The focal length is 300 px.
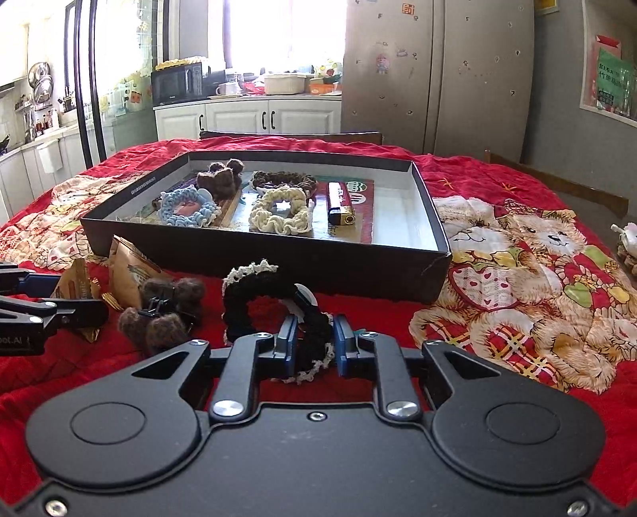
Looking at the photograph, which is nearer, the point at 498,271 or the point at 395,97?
the point at 498,271

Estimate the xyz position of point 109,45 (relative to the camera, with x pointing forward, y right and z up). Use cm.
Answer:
(126.8, -142.3, 140.7)

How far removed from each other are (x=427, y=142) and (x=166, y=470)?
56.23 inches

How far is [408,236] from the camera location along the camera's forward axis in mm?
266

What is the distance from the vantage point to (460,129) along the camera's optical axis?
117.3cm

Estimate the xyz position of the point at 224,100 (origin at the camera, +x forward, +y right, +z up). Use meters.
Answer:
(1.646, -0.587, 0.949)

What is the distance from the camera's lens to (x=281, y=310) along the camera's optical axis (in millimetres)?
167

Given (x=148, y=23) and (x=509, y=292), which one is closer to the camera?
(x=509, y=292)

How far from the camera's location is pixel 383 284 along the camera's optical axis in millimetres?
192

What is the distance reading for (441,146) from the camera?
1.235 m

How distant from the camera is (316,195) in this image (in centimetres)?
32.8

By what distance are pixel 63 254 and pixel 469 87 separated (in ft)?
4.809

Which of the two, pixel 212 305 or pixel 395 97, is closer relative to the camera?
pixel 212 305

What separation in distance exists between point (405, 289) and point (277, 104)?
5.630 feet

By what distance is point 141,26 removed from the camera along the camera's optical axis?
1.456 meters

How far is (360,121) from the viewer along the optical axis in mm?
1264

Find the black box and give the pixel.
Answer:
(255, 259)

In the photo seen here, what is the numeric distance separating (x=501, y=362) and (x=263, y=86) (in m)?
2.052
